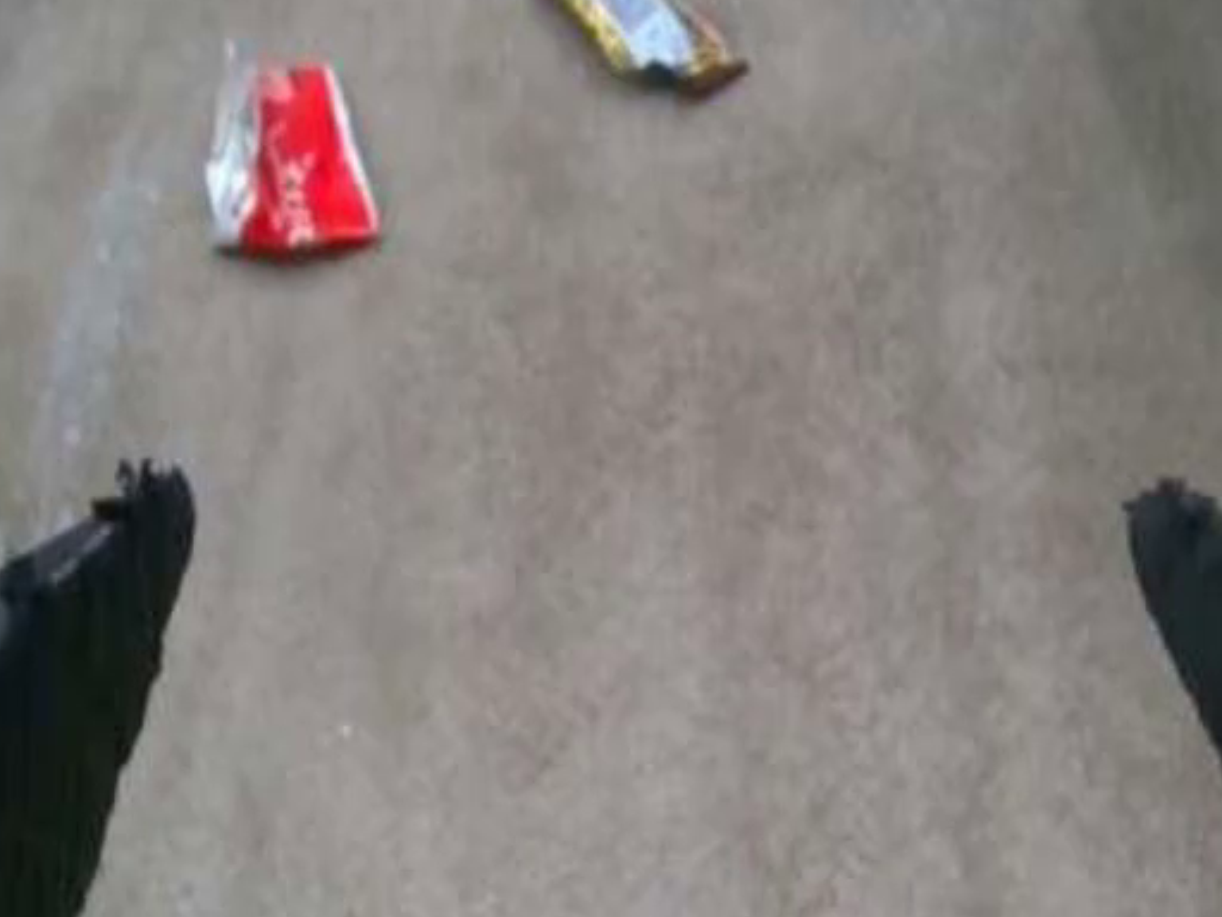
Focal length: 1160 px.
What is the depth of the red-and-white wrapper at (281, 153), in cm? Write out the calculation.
Actual span ≈ 10.0 cm
Endpoints: (208, 163), (355, 143)
Span in the image = sqrt((355 - 208)^2 + (163 - 143)^2) = 148 px
Distance from the camera = focal length * actual span / span in the image = 1160 * 10.0 / 148 = 78.4 cm
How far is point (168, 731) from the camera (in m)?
0.547
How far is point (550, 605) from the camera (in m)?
0.542
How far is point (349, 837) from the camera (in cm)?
49.9
